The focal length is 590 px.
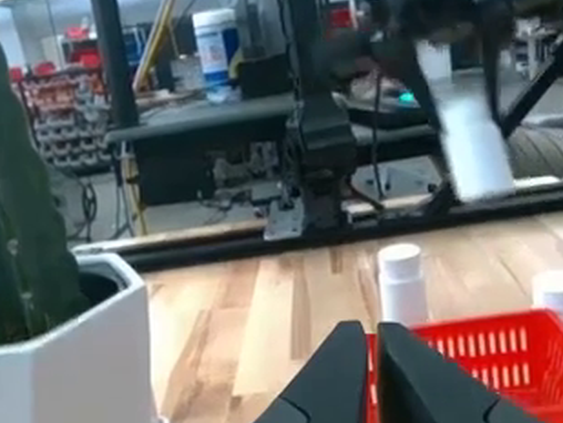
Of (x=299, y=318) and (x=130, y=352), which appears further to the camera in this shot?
(x=299, y=318)

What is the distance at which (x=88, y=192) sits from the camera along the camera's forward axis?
365.3 cm

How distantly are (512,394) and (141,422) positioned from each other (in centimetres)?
24.6

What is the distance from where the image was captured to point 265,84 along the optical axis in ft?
4.50

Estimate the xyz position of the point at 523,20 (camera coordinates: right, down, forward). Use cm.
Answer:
(16.8, -13.2, 40.6)

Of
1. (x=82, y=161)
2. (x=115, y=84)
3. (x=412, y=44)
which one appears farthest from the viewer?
(x=82, y=161)

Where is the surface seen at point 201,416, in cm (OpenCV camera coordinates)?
(-6.2, 16.0, 45.5)

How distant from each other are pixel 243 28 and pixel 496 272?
3.444 ft

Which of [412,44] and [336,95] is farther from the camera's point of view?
[336,95]

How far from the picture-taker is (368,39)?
1.412 feet

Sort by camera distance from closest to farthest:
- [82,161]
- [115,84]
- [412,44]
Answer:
[412,44]
[115,84]
[82,161]

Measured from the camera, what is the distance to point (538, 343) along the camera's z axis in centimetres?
39.2

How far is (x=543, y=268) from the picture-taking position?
1.975 feet

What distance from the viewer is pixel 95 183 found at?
369.8cm

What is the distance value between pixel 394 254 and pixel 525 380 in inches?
6.17

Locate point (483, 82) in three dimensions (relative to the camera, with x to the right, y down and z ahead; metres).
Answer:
(0.141, -0.089, 0.408)

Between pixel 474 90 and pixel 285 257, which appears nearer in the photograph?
pixel 474 90

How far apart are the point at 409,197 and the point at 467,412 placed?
2.590 ft

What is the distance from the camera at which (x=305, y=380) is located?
7.8 centimetres

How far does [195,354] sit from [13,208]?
0.28m

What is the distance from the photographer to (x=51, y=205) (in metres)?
0.34

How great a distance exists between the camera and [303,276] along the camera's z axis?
702 millimetres

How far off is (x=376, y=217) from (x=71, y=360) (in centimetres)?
54.6
